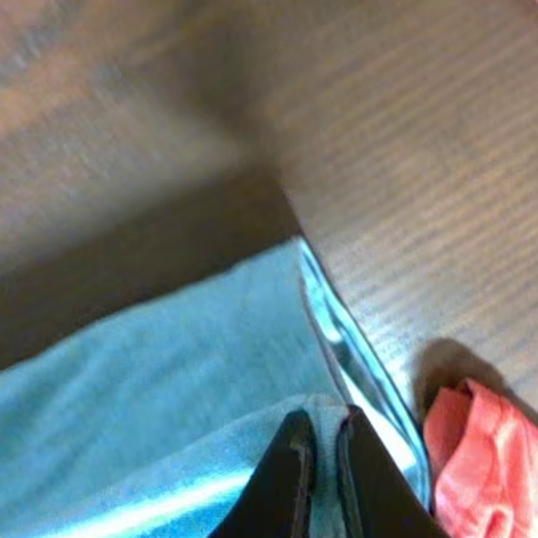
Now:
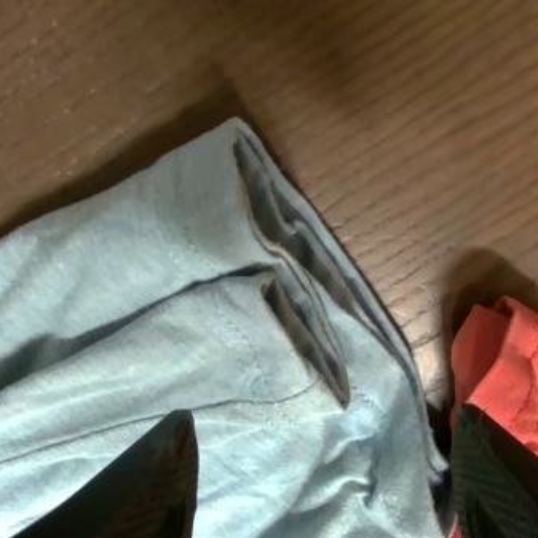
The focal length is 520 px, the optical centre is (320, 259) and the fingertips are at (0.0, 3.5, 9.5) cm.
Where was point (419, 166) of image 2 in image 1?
[391, 270]
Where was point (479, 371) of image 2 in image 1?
[449, 448]
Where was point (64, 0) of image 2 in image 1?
[94, 136]
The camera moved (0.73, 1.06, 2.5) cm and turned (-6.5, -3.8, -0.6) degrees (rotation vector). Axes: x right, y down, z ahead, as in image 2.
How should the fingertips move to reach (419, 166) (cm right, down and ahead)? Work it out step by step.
Same point in image 1: (391, 270)
Lens distortion: small
With the camera's turn undone = (391, 270) rotated by (6.5, 3.8, 0.6) degrees = (427, 212)
Shift in y = 212 - 166 = 46 px
Pixels from centre = 212 - 259 = -47 px
Depth = (focal length * move down - pixels from centre * move ahead) / shift = (520 * 1.06 - (-47) * 2.5) / 46 = (551.2 - (-117.5)) / 46 = 668.7 / 46 = 14.5 cm
Right of the camera = (x - centre x) * depth / focal length = (419 - 320) * 14.5 / 520 = 2.8 cm
Down from the camera = (y - centre y) * depth / focal length = (166 - 259) * 14.5 / 520 = -2.6 cm
Offset = (right, down, depth) - fingertips = (2.8, -2.6, 14.5) - (0.0, 3.5, 9.5) = (2.8, -6.1, 5.0) cm
Between the fingers? no
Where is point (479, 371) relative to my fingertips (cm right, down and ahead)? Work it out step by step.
Same point in image 1: (449, 448)
Lens distortion: small, but the shift is too small to rely on once the turn is undone
Depth: about 15.4 cm
Right of the camera = (x - centre x) * depth / focal length = (479 - 320) * 15.4 / 520 = 4.7 cm
Down from the camera = (y - centre y) * depth / focal length = (371 - 259) * 15.4 / 520 = 3.3 cm
Offset = (right, down, depth) - fingertips = (4.7, 3.3, 15.4) - (0.0, 3.5, 9.5) = (4.7, -0.2, 5.9) cm
Between the fingers? no
